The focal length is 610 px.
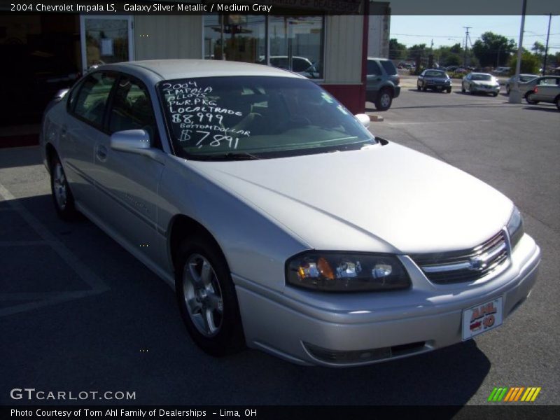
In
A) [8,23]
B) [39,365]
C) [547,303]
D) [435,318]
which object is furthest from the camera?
[8,23]

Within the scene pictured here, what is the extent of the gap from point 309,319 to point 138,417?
972mm

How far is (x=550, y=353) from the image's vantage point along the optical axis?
11.8 ft

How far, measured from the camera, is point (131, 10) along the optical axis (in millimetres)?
11750

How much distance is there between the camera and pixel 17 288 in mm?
4445

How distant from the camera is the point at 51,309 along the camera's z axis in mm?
4094

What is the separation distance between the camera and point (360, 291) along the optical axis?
2850 mm

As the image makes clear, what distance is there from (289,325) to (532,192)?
5859 millimetres

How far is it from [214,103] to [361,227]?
1.71 meters

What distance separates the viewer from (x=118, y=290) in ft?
14.5

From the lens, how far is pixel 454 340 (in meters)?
2.96

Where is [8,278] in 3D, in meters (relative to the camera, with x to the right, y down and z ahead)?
(-2.04, 0.52, 4.61)

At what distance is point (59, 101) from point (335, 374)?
14.1ft

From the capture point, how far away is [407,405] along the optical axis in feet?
10.1

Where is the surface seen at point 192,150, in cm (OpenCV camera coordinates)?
(-55, -38, 388)

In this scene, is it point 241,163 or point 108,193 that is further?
point 108,193

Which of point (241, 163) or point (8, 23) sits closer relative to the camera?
point (241, 163)

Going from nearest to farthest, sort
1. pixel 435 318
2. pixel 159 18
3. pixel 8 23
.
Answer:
1. pixel 435 318
2. pixel 159 18
3. pixel 8 23

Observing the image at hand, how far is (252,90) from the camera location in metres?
4.48

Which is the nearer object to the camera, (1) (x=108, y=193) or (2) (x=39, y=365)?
(2) (x=39, y=365)

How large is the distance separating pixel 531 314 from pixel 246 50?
37.3ft

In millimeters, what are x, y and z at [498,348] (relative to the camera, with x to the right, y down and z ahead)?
(1297, 820, 3645)

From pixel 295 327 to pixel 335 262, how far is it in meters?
0.36
